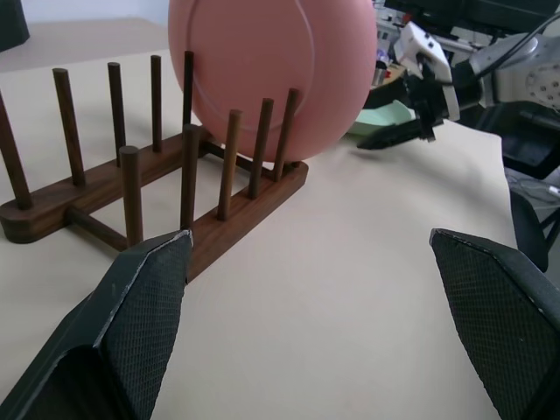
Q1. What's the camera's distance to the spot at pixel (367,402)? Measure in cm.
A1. 16.7cm

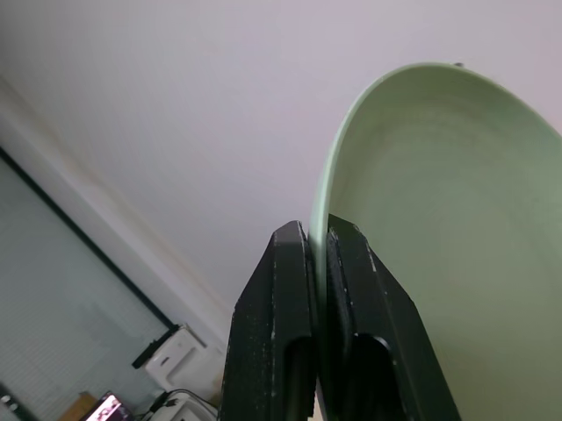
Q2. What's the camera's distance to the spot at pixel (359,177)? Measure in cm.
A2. 12.6cm

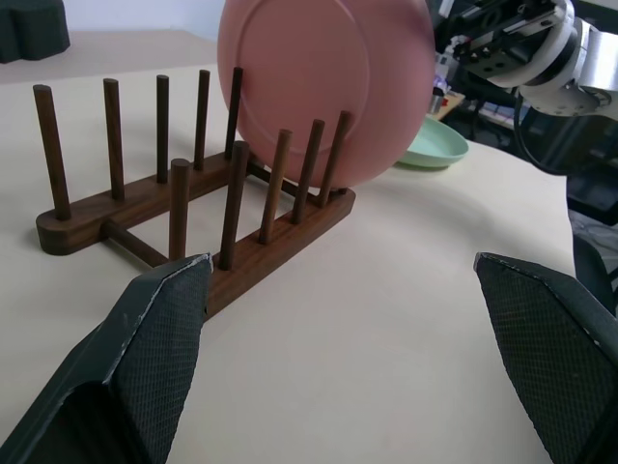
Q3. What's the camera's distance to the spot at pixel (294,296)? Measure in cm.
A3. 23.9cm

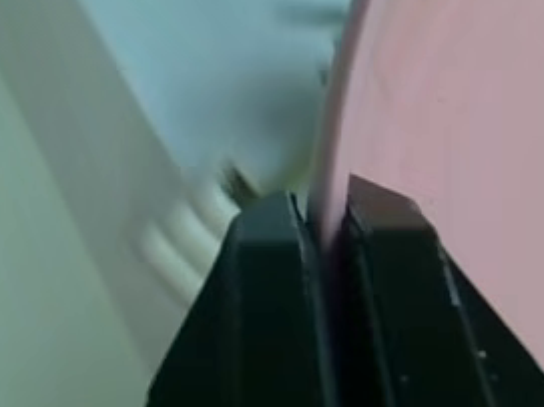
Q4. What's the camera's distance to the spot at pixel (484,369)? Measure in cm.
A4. 6.8cm

